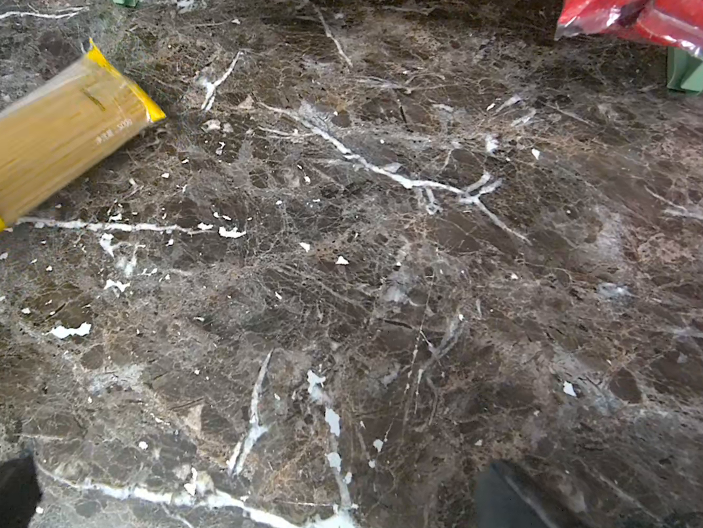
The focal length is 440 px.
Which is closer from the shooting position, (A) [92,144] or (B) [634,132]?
(A) [92,144]

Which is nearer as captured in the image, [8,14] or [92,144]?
[92,144]

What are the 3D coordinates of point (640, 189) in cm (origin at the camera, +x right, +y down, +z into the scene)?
(19.1, -5.0, 35.2)

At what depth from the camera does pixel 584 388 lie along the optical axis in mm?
299

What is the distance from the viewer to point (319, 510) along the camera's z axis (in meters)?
0.264

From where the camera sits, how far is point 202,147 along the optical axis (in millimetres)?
352

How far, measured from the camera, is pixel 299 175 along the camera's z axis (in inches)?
13.60

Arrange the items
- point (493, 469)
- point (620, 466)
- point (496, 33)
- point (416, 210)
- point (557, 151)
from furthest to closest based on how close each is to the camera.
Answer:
point (496, 33), point (557, 151), point (416, 210), point (620, 466), point (493, 469)

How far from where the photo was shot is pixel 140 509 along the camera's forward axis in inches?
10.01

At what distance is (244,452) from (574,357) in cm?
20.7

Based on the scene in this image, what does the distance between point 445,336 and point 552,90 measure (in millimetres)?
212

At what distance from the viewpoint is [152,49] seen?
394mm

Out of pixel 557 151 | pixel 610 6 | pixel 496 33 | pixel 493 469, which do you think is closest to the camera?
pixel 493 469

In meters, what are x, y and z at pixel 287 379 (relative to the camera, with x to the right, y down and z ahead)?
(-0.044, 0.069, 0.288)

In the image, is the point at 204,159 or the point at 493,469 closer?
the point at 493,469

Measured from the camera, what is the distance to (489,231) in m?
0.335

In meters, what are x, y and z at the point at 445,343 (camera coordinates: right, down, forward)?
(0.055, 0.046, 0.304)

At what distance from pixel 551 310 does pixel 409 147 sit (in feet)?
0.470

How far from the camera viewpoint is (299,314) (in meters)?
0.304

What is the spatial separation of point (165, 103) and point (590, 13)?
313 mm

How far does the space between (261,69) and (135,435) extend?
300mm

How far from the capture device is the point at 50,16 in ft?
1.349

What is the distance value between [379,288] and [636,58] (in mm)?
277
